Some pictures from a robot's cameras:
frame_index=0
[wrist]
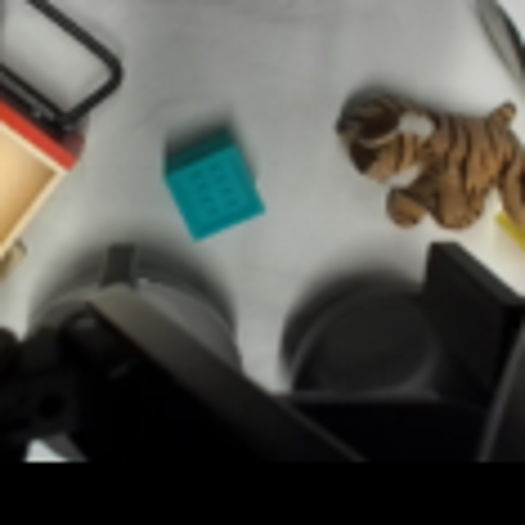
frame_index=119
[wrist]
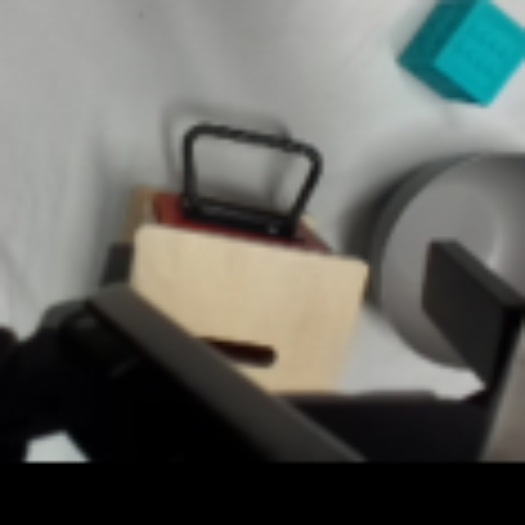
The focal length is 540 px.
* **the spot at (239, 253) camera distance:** 362 millimetres.
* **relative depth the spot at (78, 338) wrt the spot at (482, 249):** -413 millimetres.
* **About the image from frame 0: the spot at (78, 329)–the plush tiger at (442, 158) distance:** 348 millimetres.
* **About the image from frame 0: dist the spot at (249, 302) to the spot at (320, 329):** 63 millimetres.
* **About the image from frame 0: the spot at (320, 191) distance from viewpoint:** 449 millimetres.
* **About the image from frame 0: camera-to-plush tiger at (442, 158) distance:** 400 millimetres.
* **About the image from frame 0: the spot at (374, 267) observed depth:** 488 millimetres.
